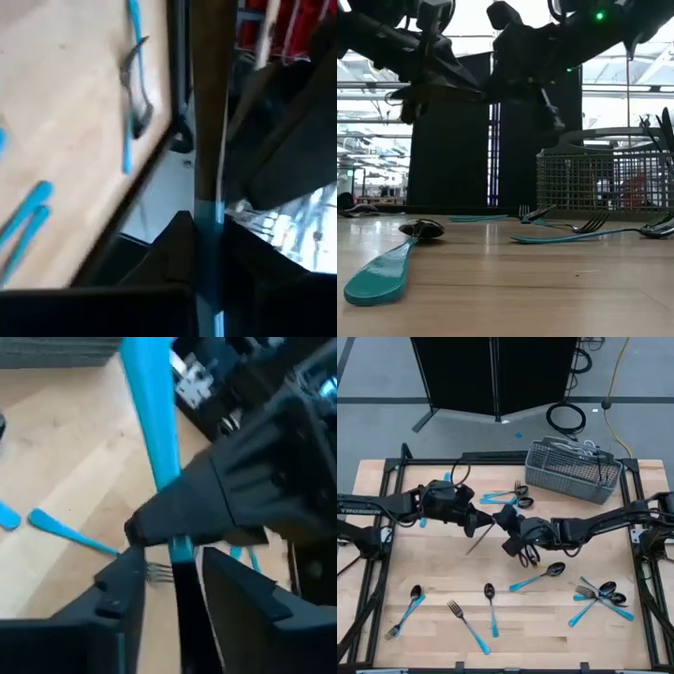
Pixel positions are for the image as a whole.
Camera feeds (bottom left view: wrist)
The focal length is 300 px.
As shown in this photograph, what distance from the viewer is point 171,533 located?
0.114 metres

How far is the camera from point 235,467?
125 millimetres

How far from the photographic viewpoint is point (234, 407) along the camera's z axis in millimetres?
567

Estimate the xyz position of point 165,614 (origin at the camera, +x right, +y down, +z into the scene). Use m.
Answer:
(-0.004, 0.118, 0.328)

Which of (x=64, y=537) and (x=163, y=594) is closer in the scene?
(x=64, y=537)

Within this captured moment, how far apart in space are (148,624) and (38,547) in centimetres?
13.5

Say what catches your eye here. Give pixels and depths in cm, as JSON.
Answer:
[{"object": "light-blue handle", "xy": [149, 401], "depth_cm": 9.8}]

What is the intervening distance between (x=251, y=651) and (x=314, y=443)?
0.277 ft

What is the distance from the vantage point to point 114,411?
434 millimetres

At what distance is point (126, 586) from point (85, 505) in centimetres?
26.1

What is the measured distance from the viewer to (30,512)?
27.4cm

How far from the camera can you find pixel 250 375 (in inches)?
19.97

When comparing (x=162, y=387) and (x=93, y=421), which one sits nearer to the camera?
(x=162, y=387)

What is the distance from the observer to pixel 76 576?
0.909 ft

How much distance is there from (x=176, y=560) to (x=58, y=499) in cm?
22.3

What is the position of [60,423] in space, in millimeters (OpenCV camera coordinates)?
(-129, -97, 352)

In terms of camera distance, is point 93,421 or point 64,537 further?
point 93,421

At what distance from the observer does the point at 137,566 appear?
8.9 cm
